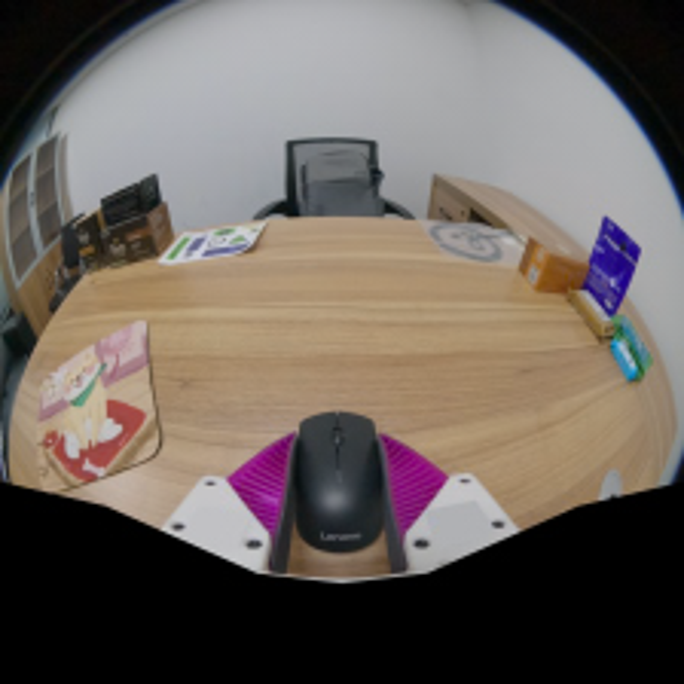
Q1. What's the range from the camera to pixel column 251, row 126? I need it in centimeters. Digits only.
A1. 108.7

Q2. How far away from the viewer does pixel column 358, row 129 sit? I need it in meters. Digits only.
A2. 1.158

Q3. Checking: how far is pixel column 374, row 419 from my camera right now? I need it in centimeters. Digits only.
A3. 21.3

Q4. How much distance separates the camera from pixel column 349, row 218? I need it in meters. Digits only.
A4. 0.516

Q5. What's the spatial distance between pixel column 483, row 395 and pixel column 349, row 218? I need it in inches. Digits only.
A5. 17.2

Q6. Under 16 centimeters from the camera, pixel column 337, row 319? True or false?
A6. false

